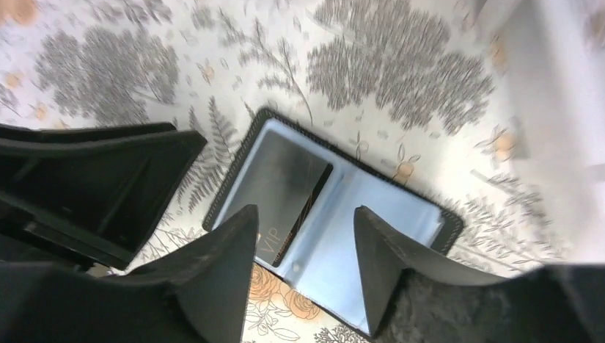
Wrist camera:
Input: Along the viewing direction, how far away is the dark credit card at <287, 182>?
Output: Around 22.4cm
Input: In this picture, how far from the camera is the black card holder at <375, 222>?
Output: Around 11.7cm
Input: how far away is the surface at <390, 104> from the camera in this shot
Output: Around 21.0cm
Input: From this vantage point, how far off is the surface at <347, 188>?
Output: Around 21.1cm
Input: camera to the surface at <119, 244> distance pls
Output: Around 16.6cm
Input: What depth does the camera see the surface at <573, 48> at?
Output: Around 11.6cm
Input: Estimate the extra distance from the camera to the surface at <163, 23> compared with the surface at <463, 67>.
Output: Around 6.0cm
Input: Compute the depth of the surface at <562, 260> in camera coordinates.
Output: Around 18.4cm
